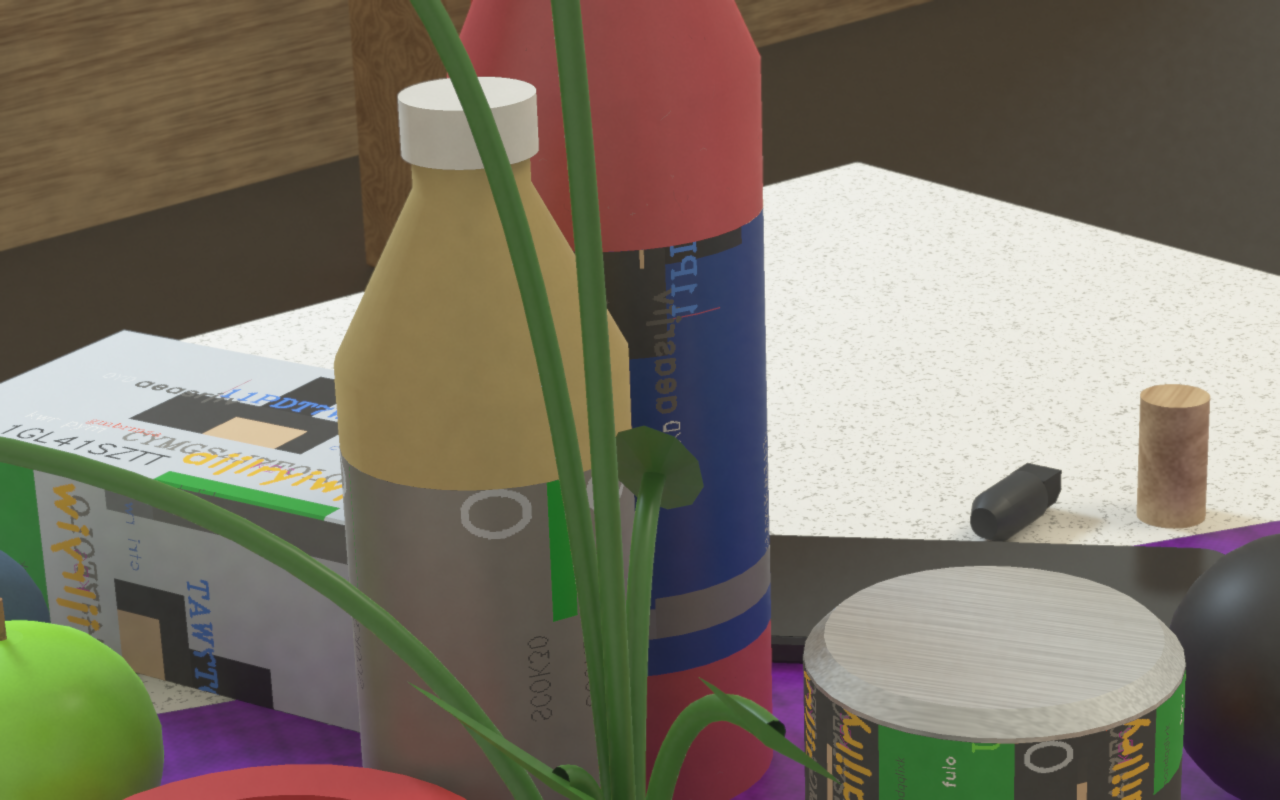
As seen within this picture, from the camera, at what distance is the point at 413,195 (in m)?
0.617

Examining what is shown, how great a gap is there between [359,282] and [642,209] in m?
2.874

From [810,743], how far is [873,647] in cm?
2.3

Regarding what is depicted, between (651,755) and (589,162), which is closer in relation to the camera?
(589,162)

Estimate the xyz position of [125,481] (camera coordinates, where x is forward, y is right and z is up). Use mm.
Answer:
(440, -80, -13)

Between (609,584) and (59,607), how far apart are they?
0.415m

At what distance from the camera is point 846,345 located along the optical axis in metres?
1.051

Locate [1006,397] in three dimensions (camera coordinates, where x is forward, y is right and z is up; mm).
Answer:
(993, 129, 1)

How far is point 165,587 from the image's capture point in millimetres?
785

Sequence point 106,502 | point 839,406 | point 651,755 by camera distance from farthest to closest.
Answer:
point 839,406 → point 106,502 → point 651,755

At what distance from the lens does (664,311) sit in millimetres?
668

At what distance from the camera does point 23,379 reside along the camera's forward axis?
85.6 cm

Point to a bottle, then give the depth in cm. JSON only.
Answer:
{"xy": [467, 463], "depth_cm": 60.7}

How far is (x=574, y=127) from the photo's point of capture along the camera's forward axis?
391mm

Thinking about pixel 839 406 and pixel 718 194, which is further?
pixel 839 406

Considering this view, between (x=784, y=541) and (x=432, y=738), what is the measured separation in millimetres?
244

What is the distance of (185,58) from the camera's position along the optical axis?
382.8cm

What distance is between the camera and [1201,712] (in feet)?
2.236
